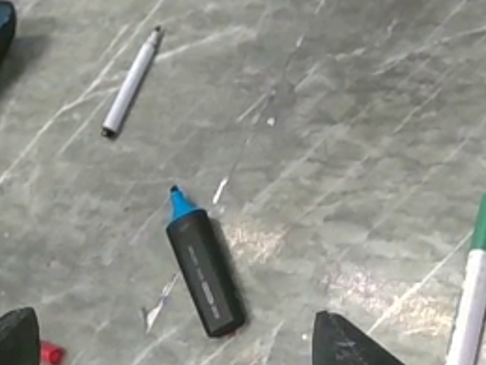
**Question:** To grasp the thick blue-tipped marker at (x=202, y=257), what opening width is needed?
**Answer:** Close to 2.8 cm.

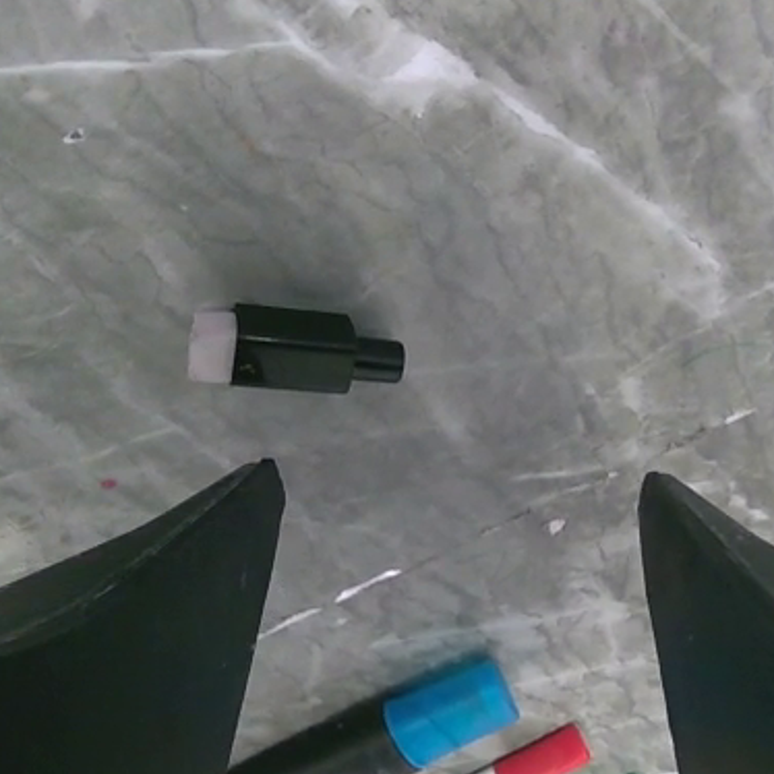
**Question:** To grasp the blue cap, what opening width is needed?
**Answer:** Close to 2.1 cm.

